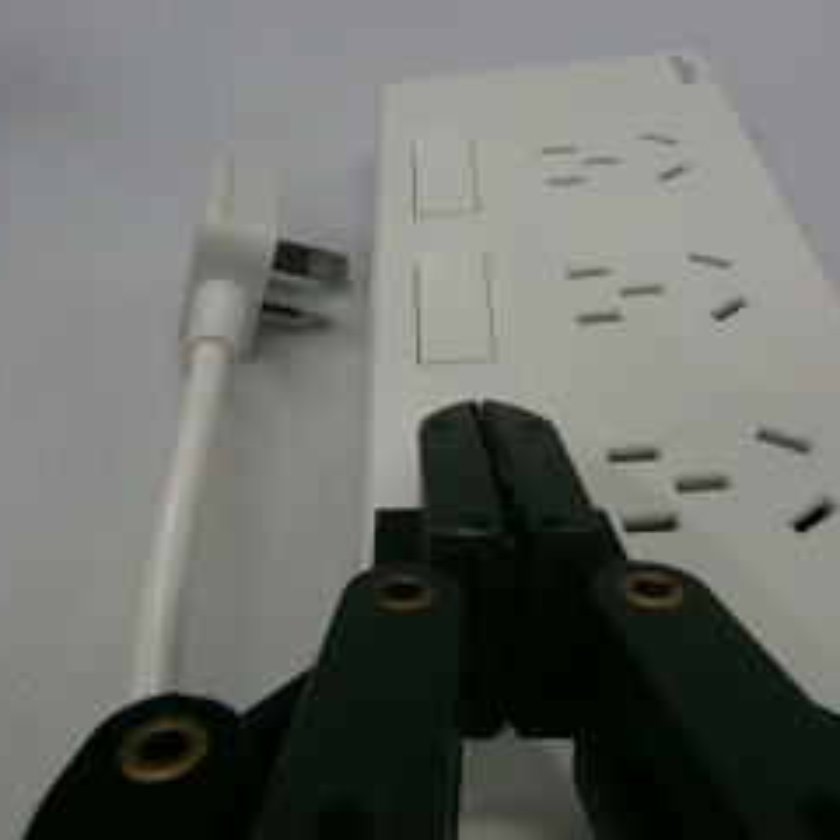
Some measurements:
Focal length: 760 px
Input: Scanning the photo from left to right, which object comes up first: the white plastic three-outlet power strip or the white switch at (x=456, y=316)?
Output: the white switch
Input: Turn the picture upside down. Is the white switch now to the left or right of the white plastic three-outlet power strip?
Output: right
